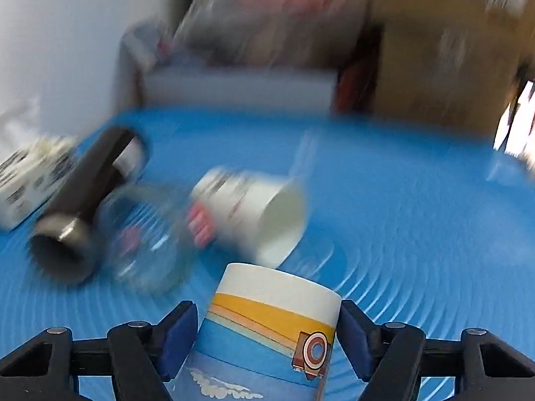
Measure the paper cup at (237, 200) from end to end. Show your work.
Actual size ≈ 9.7 cm
Opposite edges: (202, 178), (300, 240)
Size in pixels = √((300 - 202)² + (240 - 178)²) = 116 px
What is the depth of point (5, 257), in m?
0.295
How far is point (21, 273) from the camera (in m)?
0.281
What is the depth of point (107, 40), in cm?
54.1
